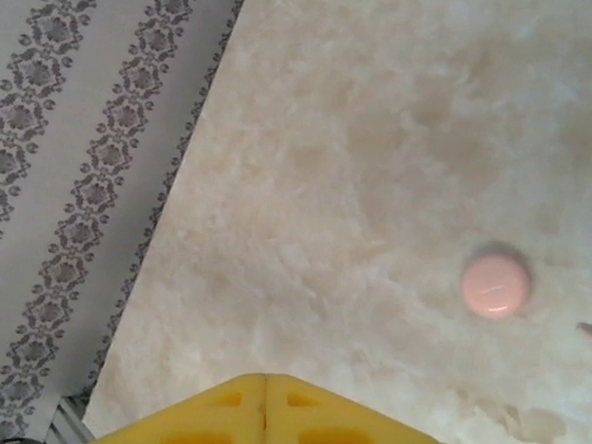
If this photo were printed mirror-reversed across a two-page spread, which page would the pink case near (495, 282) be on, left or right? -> left
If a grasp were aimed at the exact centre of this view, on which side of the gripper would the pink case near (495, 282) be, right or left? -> right
